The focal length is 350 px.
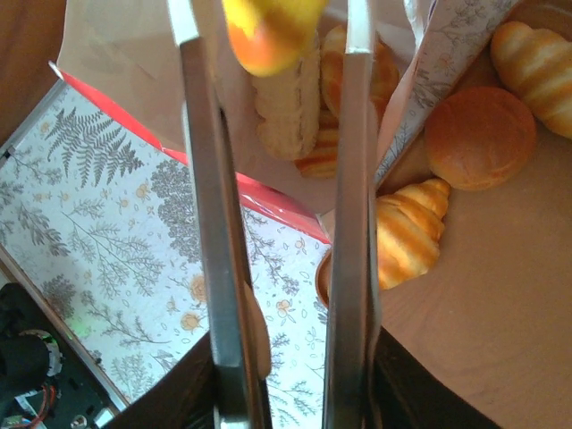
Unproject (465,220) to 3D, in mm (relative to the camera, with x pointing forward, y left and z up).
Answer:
(327, -168, -2)

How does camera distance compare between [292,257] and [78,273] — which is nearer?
[292,257]

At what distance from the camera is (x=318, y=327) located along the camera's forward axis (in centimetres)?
34.6

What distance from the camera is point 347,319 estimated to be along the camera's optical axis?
7.3 centimetres

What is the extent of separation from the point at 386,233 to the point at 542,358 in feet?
0.570

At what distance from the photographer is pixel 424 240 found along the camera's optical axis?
0.976ft

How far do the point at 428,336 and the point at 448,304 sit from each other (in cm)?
3.5

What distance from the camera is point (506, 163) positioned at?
0.963 ft

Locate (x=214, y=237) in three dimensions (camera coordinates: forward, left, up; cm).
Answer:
(7.6, 1.6, -0.4)

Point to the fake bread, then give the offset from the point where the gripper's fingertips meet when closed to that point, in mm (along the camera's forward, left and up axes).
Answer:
(407, 234), offset (199, -99, 18)

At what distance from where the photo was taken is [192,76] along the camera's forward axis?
8.3cm

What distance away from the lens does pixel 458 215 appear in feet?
1.077

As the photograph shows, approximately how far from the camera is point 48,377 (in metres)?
0.381

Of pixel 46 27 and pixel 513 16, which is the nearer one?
pixel 513 16

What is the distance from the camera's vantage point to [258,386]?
0.240 feet

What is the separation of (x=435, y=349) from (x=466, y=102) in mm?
225

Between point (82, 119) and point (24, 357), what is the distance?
0.290 metres

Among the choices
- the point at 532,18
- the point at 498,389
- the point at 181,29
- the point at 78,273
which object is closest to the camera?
the point at 181,29
